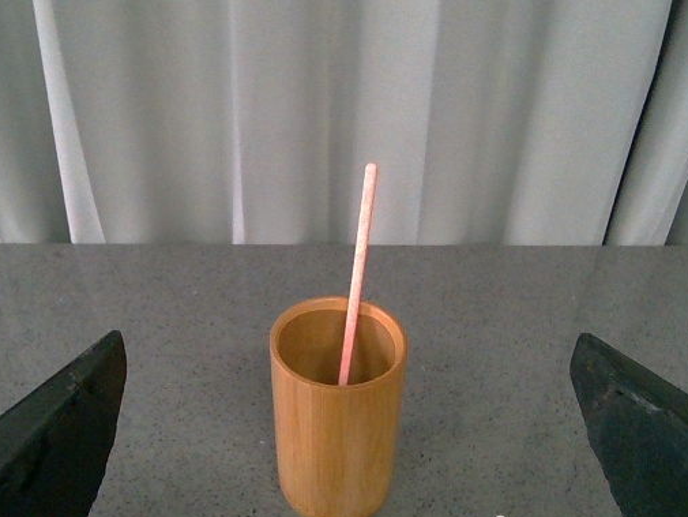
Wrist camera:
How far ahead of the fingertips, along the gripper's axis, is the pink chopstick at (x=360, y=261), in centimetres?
21.6 cm

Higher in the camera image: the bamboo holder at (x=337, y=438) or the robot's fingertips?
The robot's fingertips

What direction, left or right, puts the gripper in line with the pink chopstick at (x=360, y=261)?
Right

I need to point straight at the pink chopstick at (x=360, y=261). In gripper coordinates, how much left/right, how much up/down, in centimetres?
Right by 3.4 cm, down by 12.6 cm

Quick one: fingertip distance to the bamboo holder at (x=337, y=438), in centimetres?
23.7 cm

